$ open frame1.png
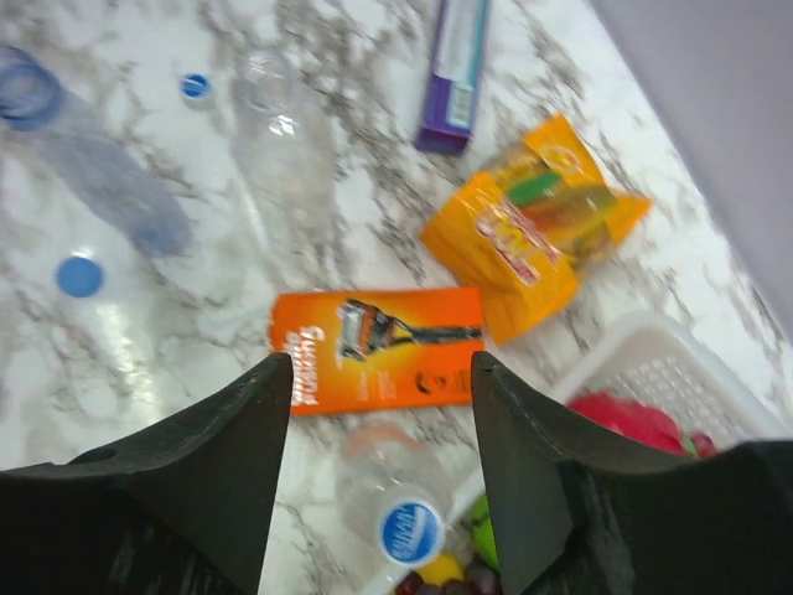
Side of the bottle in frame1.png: left.
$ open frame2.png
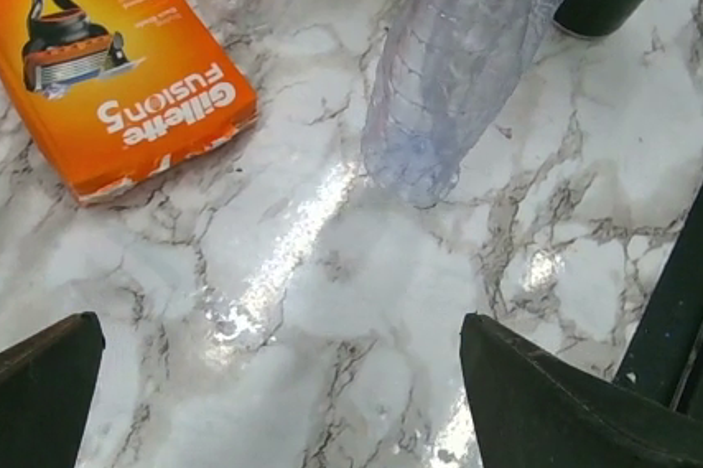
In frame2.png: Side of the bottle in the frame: right.
